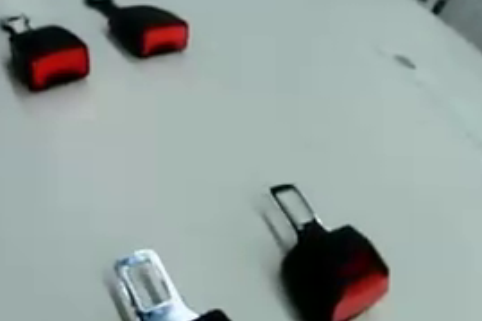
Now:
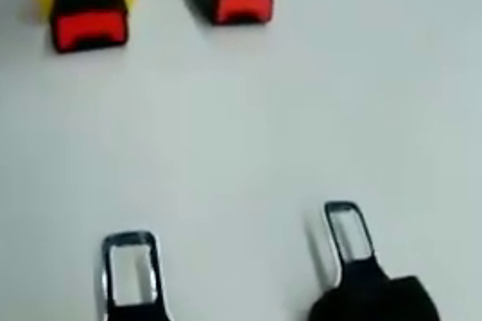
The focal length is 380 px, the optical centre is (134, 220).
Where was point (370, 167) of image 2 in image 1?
[292, 154]
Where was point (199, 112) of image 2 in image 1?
[151, 135]
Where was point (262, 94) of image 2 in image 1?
[195, 111]
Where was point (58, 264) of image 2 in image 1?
[80, 278]
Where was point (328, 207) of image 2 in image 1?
[273, 190]
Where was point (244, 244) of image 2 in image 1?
[217, 231]
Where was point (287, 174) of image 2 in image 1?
[232, 172]
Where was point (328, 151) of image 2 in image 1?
[258, 148]
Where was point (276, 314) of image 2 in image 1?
[256, 276]
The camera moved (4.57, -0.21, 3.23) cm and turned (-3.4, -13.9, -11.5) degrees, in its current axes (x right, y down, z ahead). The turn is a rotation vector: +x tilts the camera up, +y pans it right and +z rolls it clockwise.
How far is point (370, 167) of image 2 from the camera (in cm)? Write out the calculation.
Match in image 1: (292, 154)
Lens distortion: too large to triangulate
Depth: about 17.6 cm
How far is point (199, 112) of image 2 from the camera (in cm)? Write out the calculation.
Match in image 1: (151, 135)
Lens distortion: too large to triangulate
Depth: about 19.8 cm
